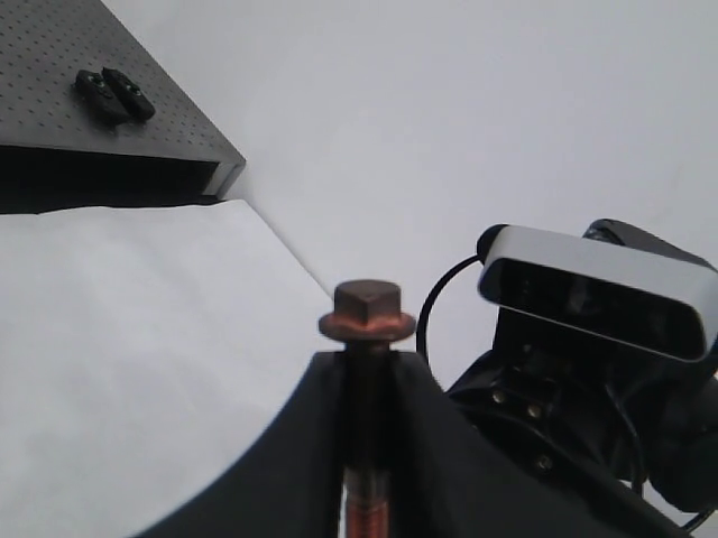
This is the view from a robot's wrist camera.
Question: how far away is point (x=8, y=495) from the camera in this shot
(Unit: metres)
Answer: around 0.396 meters

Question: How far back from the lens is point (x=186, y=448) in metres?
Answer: around 0.517 meters

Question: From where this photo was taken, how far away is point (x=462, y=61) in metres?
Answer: around 0.741 meters

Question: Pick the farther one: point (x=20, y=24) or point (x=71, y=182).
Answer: point (x=20, y=24)

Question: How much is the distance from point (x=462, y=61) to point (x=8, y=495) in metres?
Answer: around 0.670 meters

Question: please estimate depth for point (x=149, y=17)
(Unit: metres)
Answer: around 0.994 meters

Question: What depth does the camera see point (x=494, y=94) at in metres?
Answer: around 0.726 meters

